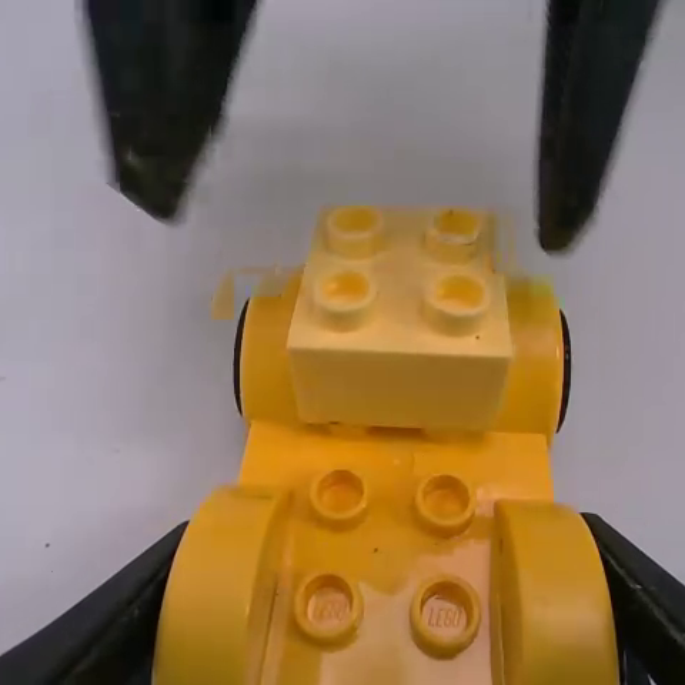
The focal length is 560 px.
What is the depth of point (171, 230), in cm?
15.6
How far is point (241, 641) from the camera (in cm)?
6.5
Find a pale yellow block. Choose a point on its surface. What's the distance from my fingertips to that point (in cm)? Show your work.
Where the fingertips would meet: at (386, 550), depth ≈ 9.5 cm
Pale yellow block: at (400, 376), depth ≈ 8.4 cm
Forward = object depth - fingertip depth = 8.4 - 9.5 = -1.1 cm
Right of the fingertips ≈ 0.2 cm
Down from the fingertips ≈ -3.0 cm
Distance = sqrt(forward^2 + right^2 + down^2) = sqrt((-1.1)^2 + 0.2^2 + (-3.0)^2) = 3.2 cm
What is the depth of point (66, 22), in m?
0.240
